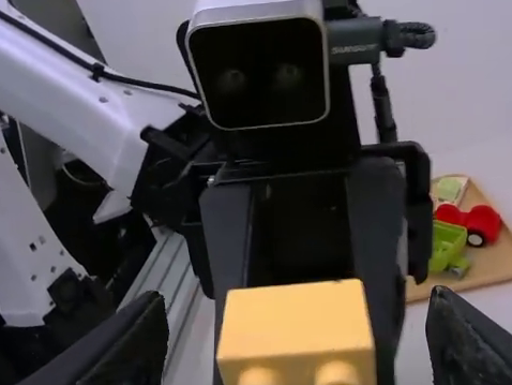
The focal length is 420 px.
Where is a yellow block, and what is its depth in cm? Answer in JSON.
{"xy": [295, 348], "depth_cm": 8.3}
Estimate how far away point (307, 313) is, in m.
0.089
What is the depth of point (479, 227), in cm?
54.5
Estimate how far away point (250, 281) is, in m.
0.126
